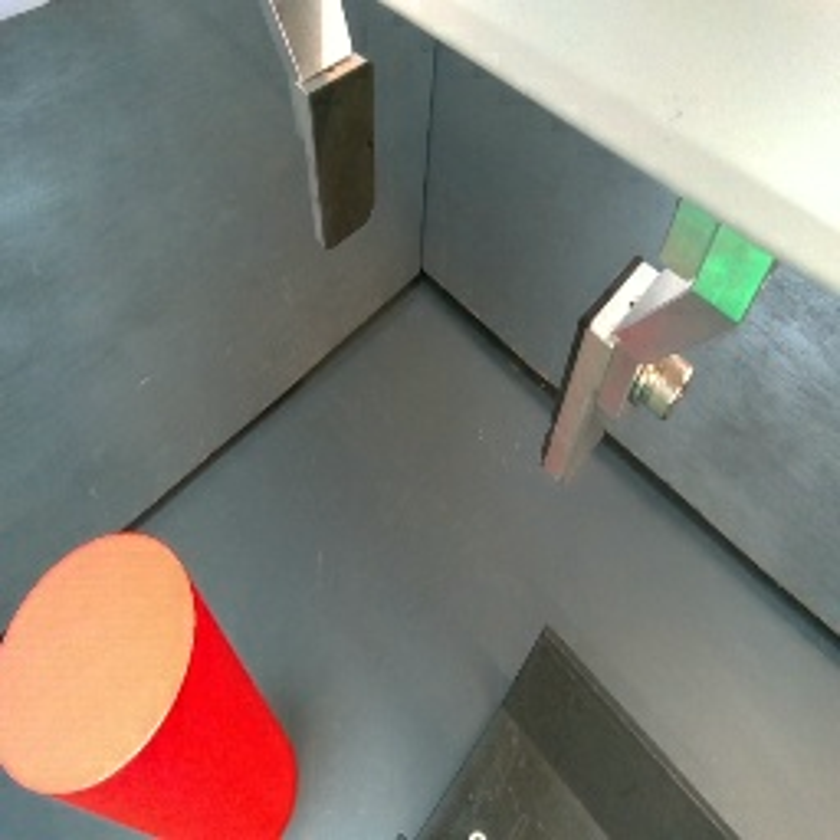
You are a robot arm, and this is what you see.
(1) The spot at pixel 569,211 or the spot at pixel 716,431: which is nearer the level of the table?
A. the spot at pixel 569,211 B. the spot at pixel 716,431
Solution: B. the spot at pixel 716,431
